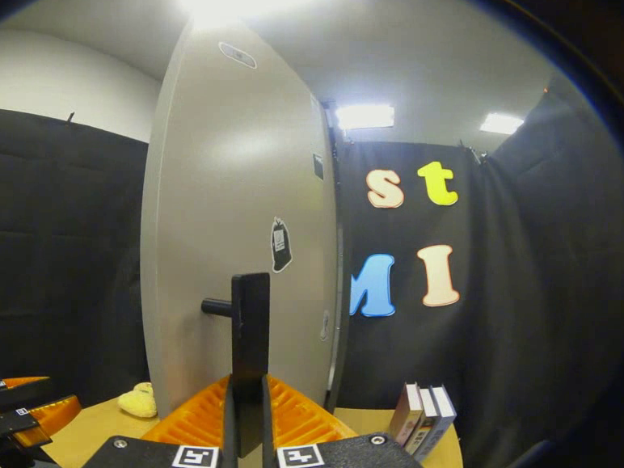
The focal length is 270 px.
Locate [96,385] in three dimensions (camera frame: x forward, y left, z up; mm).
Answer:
(643, 913, -761)

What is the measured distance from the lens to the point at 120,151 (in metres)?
1.172

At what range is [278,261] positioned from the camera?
231 mm

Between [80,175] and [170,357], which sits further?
[80,175]

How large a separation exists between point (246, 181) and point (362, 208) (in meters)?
1.031

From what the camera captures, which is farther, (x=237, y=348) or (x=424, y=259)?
(x=424, y=259)

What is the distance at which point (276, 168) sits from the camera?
24.6 centimetres

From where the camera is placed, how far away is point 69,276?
0.733 m

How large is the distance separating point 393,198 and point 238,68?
3.543 ft

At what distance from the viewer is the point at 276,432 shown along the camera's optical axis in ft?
0.233

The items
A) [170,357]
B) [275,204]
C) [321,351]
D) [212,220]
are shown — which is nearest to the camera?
[170,357]

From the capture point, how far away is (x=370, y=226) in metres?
1.143

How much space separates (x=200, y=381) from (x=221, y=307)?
0.058 m

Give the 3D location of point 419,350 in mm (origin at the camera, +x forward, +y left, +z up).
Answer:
(891, -473, -505)

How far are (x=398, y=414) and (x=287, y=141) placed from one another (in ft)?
2.389

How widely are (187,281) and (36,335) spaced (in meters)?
1.103

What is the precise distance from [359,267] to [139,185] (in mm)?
1355

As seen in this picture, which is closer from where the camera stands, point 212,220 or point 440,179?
point 212,220

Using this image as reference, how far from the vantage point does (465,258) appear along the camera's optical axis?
3.269 feet

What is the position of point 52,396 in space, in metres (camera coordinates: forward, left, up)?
(0.402, 0.983, -0.730)

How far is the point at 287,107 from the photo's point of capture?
0.297m

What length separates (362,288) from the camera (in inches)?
41.29

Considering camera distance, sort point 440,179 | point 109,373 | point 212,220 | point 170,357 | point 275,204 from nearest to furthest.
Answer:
point 170,357
point 212,220
point 275,204
point 109,373
point 440,179
